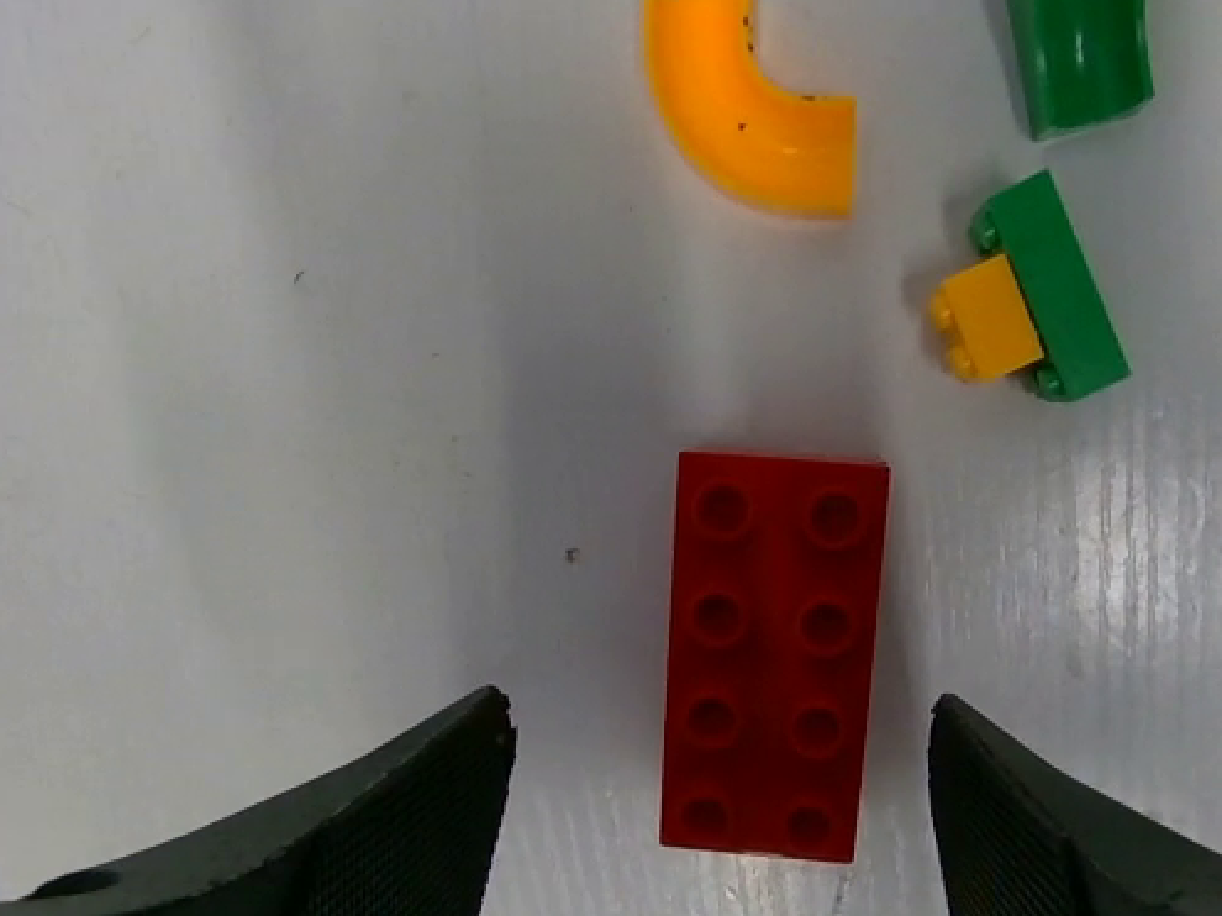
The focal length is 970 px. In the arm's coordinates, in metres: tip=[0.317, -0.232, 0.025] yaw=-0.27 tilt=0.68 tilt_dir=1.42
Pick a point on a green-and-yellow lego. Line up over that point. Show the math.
Green-and-yellow lego: at (1030, 295)
Spot straight below the gripper: (715, 710)
Gap right in the image ≈ 0.045 m
Gap up in the image ≈ 0.062 m
Image right, in the arm's axes = (cos(yaw), sin(yaw)) = (cos(-0.27), sin(-0.27)) = (0.964, -0.267)
Image up, in the arm's axes = (-sin(yaw), cos(yaw)) = (0.267, 0.964)
Move = gap right × image right + gap up × image up = 0.045 × (0.964, -0.267) + 0.062 × (0.267, 0.964) = (0.060, 0.048) m
New position = tip + move = (0.317, -0.232) + (0.060, 0.048) = (0.377, -0.184) m
Length of the move = √(0.060² + 0.048²) = 0.077 m
Lined up to begin with (within 0.02 m)? 0.077 ≥ 0.02, so no
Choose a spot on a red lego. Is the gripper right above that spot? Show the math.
Red lego: at (773, 653)
Spot straight below the gripper: (715, 710)
Gap right in the image ≈ 0.009 m
Gap up in the image ≈ 0.009 m
Image right, in the arm's axes = (cos(yaw), sin(yaw)) = (cos(-0.27), sin(-0.27)) = (0.964, -0.267)
Image up, in the arm's axes = (-sin(yaw), cos(yaw)) = (0.267, 0.964)
Move = gap right × image right + gap up × image up = 0.009 × (0.964, -0.267) + 0.009 × (0.267, 0.964) = (0.011, 0.006) m
New position = tip + move = (0.317, -0.232) + (0.011, 0.006) = (0.328, -0.226) m
Length of the move = √(0.011² + 0.006²) = 0.013 m
Lined up (within 0.02 m)? 0.013 < 0.02, so yes
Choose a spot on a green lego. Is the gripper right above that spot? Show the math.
Green lego: at (1080, 60)
Spot straight below the gripper: (715, 710)
Gap right in the image ≈ 0.051 m
Gap up in the image ≈ 0.095 m
Image right, in the arm's axes = (cos(yaw), sin(yaw)) = (cos(-0.27), sin(-0.27)) = (0.964, -0.267)
Image up, in the arm's axes = (-sin(yaw), cos(yaw)) = (0.267, 0.964)
Move = gap right × image right + gap up × image up = 0.051 × (0.964, -0.267) + 0.095 × (0.267, 0.964) = (0.075, 0.078) m
New position = tip + move = (0.317, -0.232) + (0.075, 0.078) = (0.392, -0.154) m
Length of the move = √(0.075² + 0.078²) = 0.108 m
Lined up (within 0.02 m)? 0.108 ≥ 0.02, so no
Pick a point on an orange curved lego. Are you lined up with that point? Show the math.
Orange curved lego: at (746, 122)
Spot straight below the gripper: (715, 710)
Gap right in the image ≈ 0.003 m
Gap up in the image ≈ 0.088 m
Image right, in the arm's axes = (cos(yaw), sin(yaw)) = (cos(-0.27), sin(-0.27)) = (0.964, -0.267)
Image up, in the arm's axes = (-sin(yaw), cos(yaw)) = (0.267, 0.964)
Move = gap right × image right + gap up × image up = 0.003 × (0.964, -0.267) + 0.088 × (0.267, 0.964) = (0.026, 0.084) m
New position = tip + move = (0.317, -0.232) + (0.026, 0.084) = (0.343, -0.148) m
Length of the move = √(0.026² + 0.084²) = 0.088 m
Lined up (within 0.02 m)? 0.088 ≥ 0.02, so no
